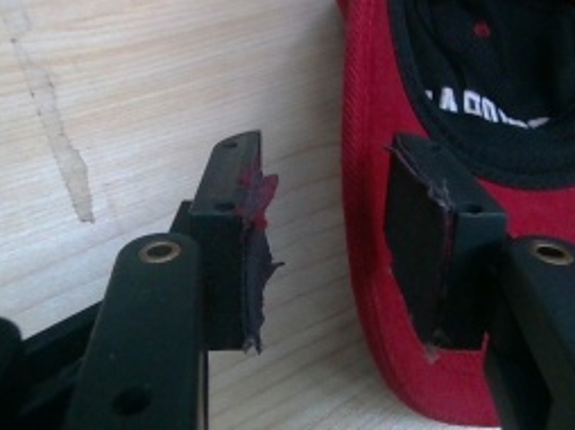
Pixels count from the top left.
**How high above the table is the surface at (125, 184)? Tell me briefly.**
Its height is 0 cm.

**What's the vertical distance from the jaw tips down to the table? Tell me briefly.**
I'd estimate 7 cm.

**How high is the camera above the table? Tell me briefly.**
It's 17 cm up.

